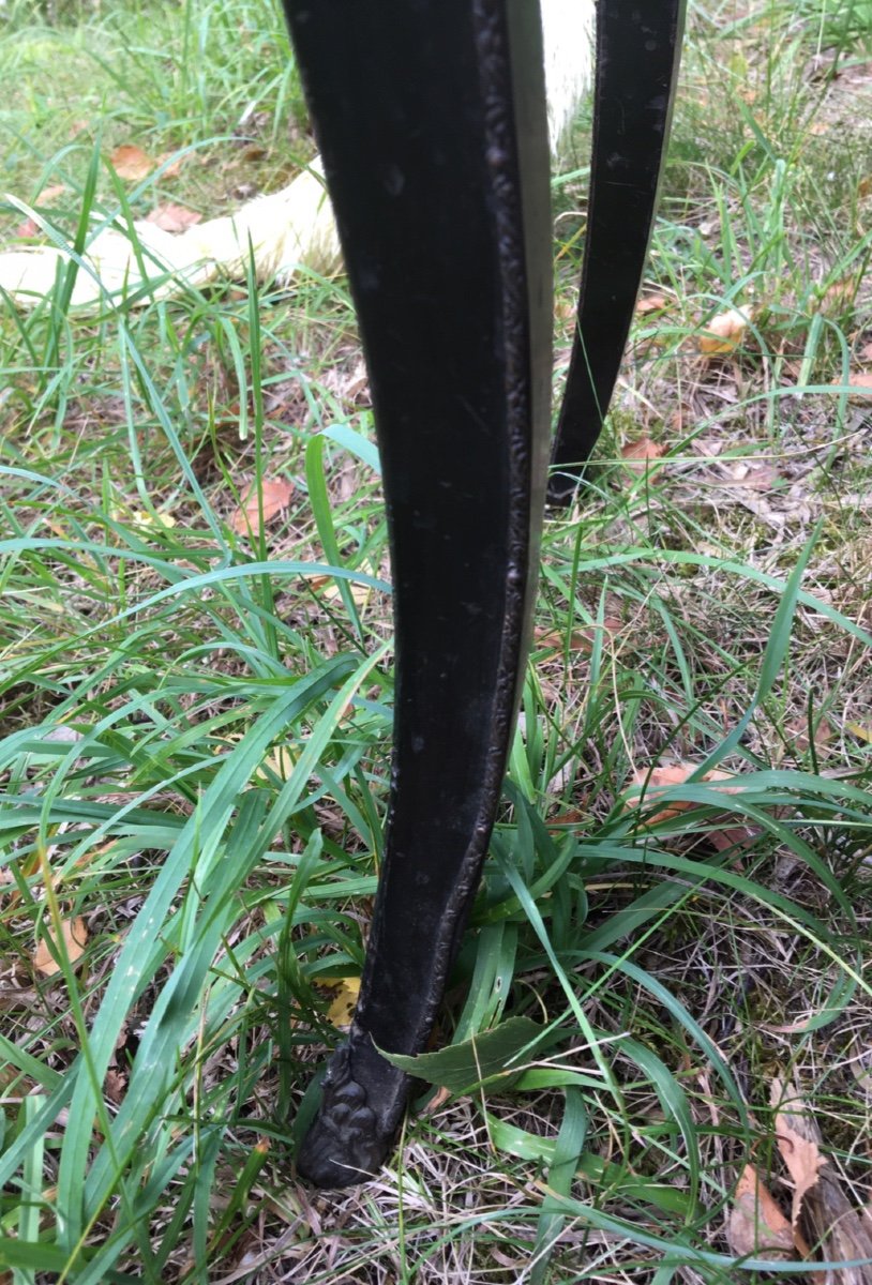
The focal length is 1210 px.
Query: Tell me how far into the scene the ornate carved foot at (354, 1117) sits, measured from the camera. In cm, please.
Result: 48.6 centimeters
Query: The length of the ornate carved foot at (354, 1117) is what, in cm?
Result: 6.1 centimeters
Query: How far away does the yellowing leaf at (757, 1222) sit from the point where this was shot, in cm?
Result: 45.8 centimeters
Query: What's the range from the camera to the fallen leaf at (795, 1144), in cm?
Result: 48.0 centimeters
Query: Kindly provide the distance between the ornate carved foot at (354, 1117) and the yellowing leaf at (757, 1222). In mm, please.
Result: 160 millimeters
